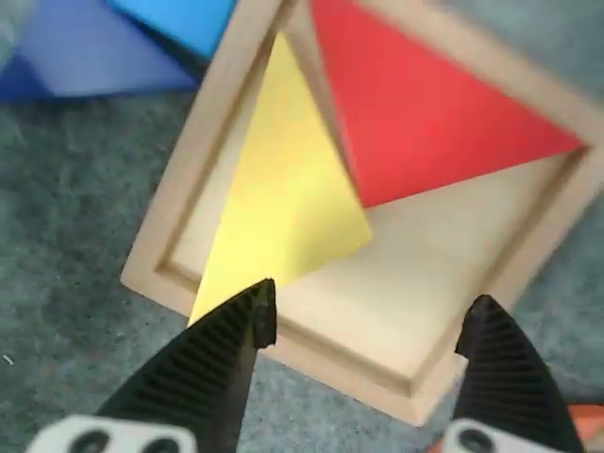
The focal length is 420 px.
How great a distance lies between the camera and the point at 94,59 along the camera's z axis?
4.92 inches

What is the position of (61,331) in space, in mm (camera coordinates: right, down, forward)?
(-95, 40, 162)

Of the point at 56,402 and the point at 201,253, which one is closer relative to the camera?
the point at 201,253

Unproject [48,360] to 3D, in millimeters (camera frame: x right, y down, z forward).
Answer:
(-102, 52, 166)

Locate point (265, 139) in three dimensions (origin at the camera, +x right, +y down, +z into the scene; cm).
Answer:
(-1.4, -2.7, 12.9)

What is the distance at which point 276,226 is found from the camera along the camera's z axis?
0.445ft

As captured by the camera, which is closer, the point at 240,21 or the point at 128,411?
the point at 128,411

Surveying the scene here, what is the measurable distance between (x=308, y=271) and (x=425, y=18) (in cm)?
8.3

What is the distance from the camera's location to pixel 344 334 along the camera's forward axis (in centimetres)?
15.6

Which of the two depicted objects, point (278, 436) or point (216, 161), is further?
point (278, 436)

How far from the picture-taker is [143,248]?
5.61 inches

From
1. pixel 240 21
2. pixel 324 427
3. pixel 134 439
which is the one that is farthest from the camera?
pixel 324 427

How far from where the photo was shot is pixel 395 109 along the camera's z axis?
0.422ft

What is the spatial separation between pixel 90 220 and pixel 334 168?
0.088 meters

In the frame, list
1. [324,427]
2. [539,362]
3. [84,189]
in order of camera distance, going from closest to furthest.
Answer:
[539,362] < [84,189] < [324,427]

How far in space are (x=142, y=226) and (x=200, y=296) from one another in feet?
0.099

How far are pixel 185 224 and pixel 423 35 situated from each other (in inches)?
3.71

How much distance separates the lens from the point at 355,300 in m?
0.152

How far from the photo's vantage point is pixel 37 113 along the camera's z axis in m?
0.139

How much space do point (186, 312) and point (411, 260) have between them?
0.266 feet

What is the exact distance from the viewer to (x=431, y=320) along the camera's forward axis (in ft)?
0.505

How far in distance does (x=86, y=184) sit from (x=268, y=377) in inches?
3.78

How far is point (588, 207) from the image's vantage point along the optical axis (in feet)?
0.466
